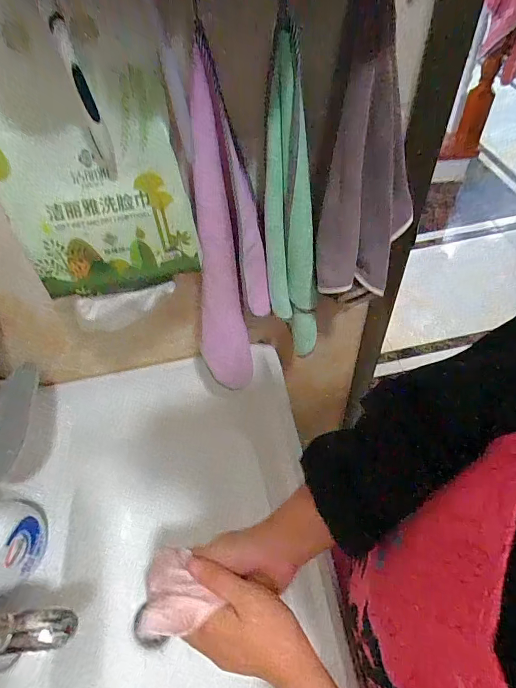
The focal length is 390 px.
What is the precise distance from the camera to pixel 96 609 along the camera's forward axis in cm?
56.3

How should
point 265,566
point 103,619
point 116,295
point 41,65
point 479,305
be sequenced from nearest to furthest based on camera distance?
point 41,65
point 265,566
point 116,295
point 103,619
point 479,305

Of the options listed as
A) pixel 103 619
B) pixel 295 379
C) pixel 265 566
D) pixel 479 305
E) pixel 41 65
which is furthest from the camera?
pixel 295 379

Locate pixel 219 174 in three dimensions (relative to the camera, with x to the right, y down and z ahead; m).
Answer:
(-0.038, -0.167, 0.390)

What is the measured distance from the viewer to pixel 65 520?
0.594 meters

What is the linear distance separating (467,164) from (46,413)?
2.286ft

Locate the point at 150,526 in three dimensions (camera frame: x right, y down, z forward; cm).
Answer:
(-17.4, 29.7, 64.2)

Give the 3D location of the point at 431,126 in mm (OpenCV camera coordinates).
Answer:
(204, -256, 466)

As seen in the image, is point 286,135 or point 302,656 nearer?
point 302,656

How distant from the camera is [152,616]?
350 millimetres

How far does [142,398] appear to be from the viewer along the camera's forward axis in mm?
652

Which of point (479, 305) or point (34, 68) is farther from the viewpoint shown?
point (479, 305)

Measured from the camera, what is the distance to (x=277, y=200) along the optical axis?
1.463 ft

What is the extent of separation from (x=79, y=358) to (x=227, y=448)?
0.921ft

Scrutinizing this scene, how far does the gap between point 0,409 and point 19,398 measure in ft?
0.090

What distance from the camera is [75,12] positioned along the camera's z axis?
0.931ft

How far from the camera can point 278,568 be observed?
0.375 meters

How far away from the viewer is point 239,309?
509mm

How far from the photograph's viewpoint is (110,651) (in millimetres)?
541

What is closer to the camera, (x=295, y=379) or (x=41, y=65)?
(x=41, y=65)

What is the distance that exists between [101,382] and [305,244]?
396mm

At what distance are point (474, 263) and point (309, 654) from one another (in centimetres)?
55.9

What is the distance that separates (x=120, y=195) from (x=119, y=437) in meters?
0.424
